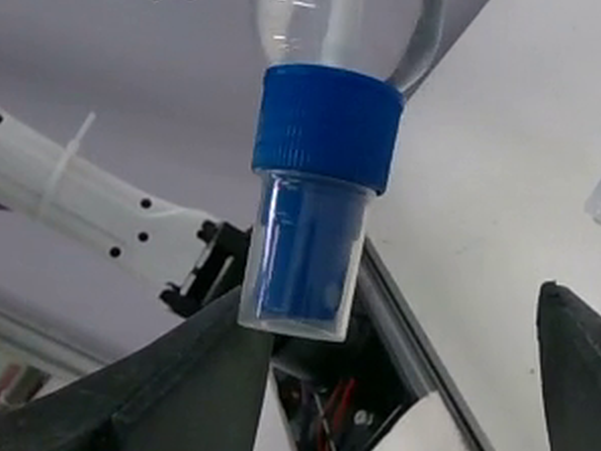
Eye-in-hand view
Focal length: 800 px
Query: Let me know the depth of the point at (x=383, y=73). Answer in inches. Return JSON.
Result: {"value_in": 5}
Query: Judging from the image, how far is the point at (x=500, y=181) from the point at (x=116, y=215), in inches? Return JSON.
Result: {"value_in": 11}
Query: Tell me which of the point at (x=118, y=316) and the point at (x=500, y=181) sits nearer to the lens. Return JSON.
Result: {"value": "point at (x=500, y=181)"}
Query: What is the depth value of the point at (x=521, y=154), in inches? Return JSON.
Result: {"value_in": 23}
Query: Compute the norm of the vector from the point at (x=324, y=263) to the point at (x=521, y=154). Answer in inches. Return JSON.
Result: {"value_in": 19}
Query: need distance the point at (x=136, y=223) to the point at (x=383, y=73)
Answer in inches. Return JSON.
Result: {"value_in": 17}
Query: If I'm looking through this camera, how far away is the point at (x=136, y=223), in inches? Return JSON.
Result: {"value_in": 21}
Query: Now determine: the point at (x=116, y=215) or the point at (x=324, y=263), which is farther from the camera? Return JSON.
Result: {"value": "point at (x=116, y=215)"}
